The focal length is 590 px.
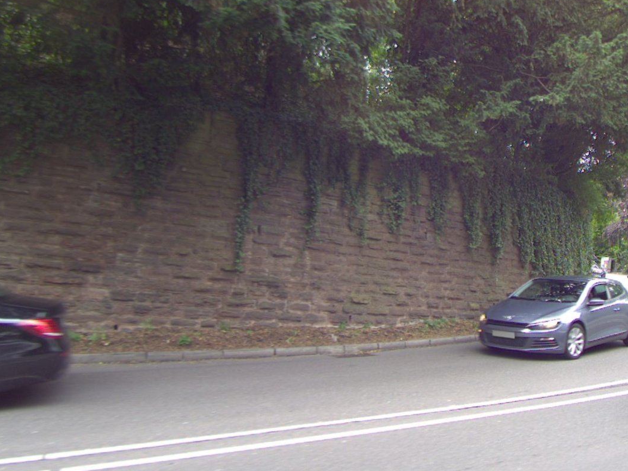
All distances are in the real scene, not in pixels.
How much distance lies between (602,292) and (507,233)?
11.9 feet

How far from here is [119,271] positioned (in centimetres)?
983

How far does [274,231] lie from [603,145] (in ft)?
37.8

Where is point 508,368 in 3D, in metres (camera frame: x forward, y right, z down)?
(8.35, 2.88, 1.88)

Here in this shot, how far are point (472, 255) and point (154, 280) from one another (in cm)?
723

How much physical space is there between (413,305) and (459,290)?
5.19 feet

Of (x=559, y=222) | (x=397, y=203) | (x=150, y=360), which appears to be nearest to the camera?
(x=150, y=360)

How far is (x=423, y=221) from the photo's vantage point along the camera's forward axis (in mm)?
12643

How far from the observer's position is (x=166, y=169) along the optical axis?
1022 centimetres

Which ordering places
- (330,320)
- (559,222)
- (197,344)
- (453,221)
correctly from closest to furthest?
1. (197,344)
2. (330,320)
3. (453,221)
4. (559,222)

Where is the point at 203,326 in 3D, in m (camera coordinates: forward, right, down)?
(10.02, -1.81, 1.47)

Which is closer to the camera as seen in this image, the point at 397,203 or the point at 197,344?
the point at 197,344

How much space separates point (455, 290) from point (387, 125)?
163 inches

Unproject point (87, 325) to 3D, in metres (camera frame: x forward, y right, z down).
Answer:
(6.42, -2.33, 0.90)

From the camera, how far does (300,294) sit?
10952mm

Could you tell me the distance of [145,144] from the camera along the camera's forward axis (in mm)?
9932

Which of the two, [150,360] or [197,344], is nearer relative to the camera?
[150,360]

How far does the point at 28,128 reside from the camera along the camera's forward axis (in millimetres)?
9594

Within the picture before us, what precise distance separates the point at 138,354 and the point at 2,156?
136 inches

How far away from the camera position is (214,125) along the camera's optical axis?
1056 cm

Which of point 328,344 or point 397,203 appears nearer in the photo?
point 328,344

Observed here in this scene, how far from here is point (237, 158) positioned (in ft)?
35.1

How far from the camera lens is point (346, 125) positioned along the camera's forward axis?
1080cm
